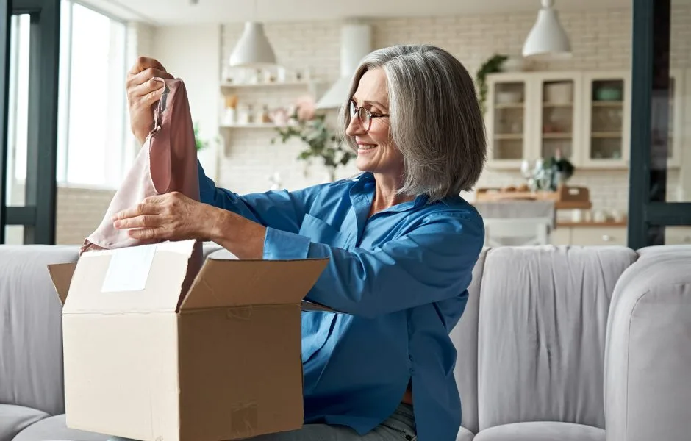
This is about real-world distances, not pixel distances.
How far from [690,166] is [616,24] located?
6.03 metres

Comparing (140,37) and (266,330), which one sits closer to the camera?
(266,330)

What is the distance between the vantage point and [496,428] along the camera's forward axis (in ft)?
6.76

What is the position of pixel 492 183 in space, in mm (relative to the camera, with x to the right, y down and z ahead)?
(1471, -372, 8344)

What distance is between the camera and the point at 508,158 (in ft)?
26.7

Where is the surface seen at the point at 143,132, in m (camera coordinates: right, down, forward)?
(-0.34, -0.15, 1.40)

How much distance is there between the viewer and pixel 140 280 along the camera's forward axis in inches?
42.2

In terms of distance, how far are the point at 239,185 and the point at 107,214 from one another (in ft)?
25.3

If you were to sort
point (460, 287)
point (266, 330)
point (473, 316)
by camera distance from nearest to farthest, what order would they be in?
point (266, 330) → point (460, 287) → point (473, 316)

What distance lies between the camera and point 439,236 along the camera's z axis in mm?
1367

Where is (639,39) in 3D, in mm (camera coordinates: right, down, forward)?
(885, -545, 2500)

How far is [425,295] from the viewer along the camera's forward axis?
135 cm

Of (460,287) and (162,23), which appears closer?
(460,287)

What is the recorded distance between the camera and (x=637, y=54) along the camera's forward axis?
98.5 inches

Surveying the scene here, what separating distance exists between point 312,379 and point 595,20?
24.7 feet

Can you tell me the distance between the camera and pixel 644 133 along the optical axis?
2.49 m

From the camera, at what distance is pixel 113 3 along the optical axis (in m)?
8.00

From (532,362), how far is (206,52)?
7.42m

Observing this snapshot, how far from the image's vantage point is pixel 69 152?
7930 millimetres

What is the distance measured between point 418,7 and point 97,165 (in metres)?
3.58

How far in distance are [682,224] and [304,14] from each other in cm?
652

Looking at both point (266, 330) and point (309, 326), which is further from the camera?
point (309, 326)

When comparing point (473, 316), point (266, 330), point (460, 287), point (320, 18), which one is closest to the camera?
point (266, 330)
